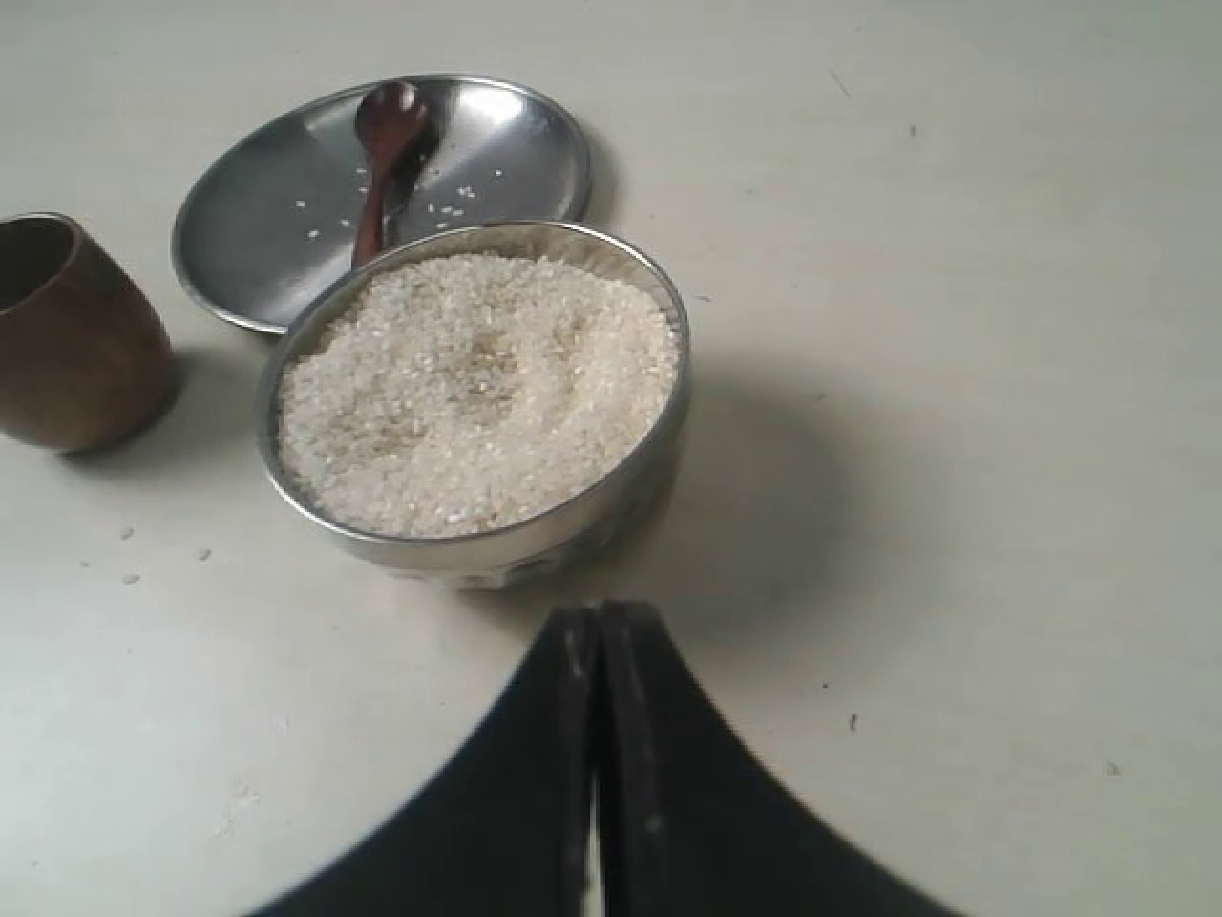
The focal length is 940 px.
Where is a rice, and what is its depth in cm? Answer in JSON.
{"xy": [482, 386], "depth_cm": 31.4}
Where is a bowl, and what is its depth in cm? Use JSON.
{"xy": [575, 530], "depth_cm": 26.2}
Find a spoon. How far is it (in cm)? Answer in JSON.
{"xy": [392, 115], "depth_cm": 49.5}
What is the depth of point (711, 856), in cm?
6.6
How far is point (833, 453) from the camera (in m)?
0.330
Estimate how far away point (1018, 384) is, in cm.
33.6
